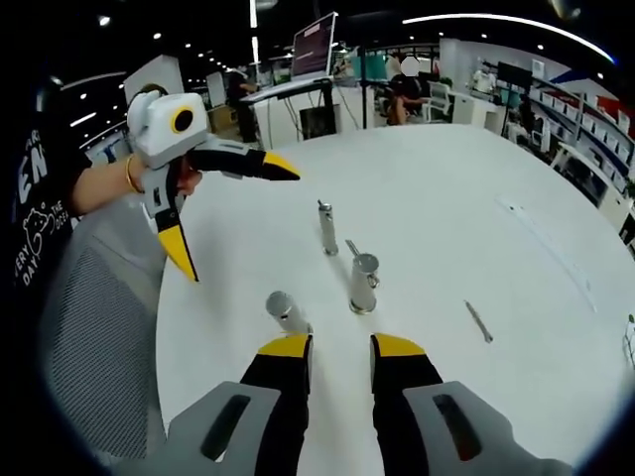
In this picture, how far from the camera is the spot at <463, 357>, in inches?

About 5.6 inches

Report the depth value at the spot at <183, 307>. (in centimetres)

About 20.3 centimetres

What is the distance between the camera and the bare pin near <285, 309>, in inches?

About 5.1 inches

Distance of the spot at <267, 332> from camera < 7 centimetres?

No

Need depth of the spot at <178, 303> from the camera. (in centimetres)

About 20.7 centimetres

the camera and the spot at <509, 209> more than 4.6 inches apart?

Yes

